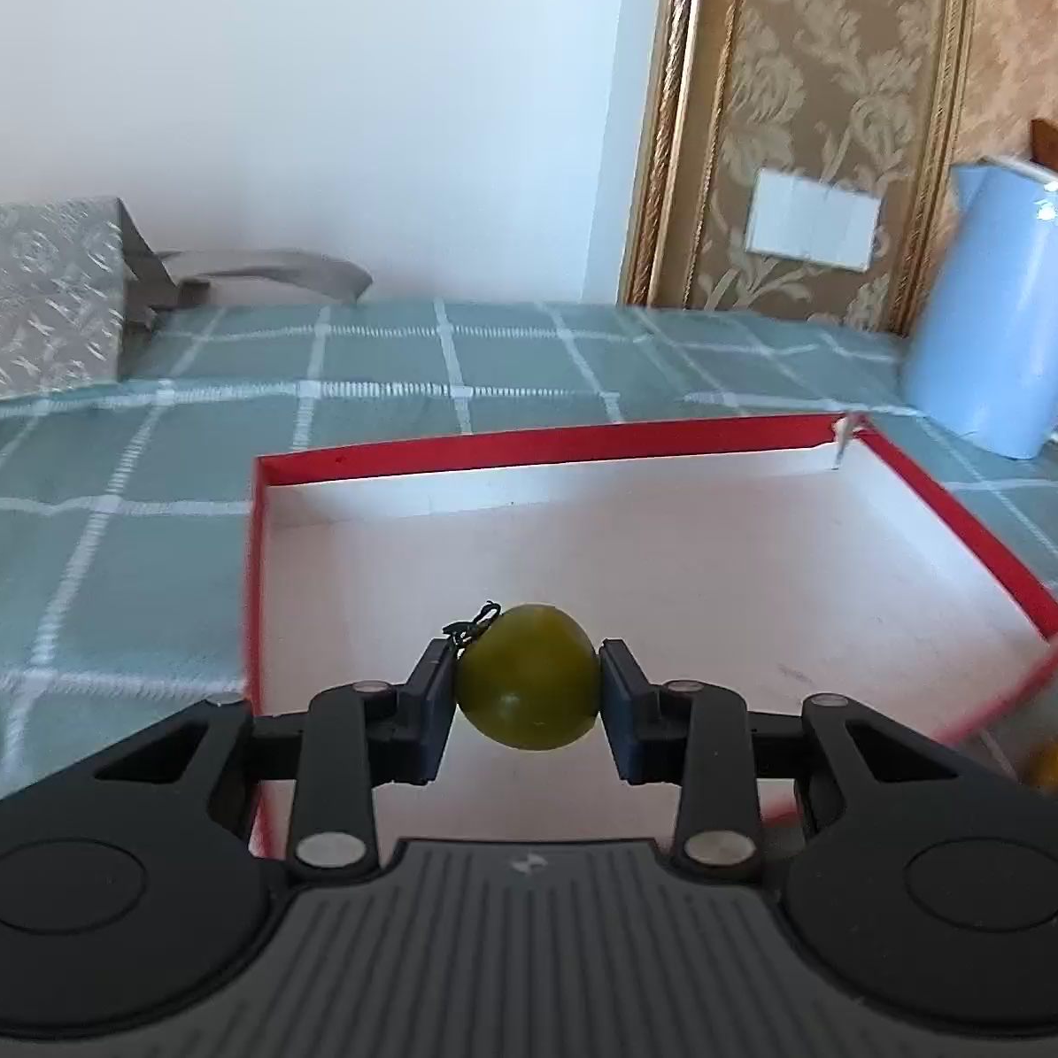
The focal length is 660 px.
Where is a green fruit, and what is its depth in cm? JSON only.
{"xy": [526, 680], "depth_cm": 13.1}
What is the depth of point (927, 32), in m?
0.520
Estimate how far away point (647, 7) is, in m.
0.499
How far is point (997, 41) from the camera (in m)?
0.573
